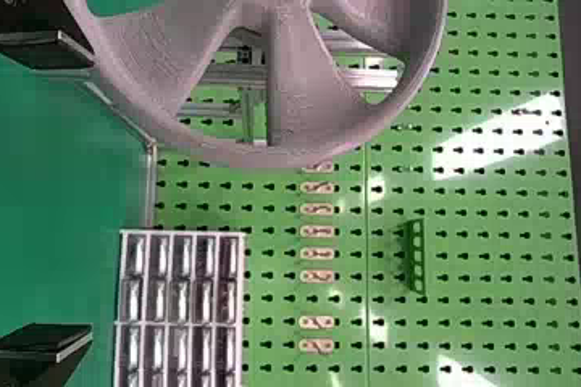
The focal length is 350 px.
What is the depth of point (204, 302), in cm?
59.5
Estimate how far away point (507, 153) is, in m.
0.816
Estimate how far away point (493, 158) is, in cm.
81.3
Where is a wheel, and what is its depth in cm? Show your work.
Position in the image: (155, 44)
Edge pixels: (97, 83), (422, 83)
Size in the image = 422 − 97 = 325 px
True size ≈ 22.6 cm
Depth = focal length × true size / size in the image = 350 × 22.6 / 325 = 24.3 cm
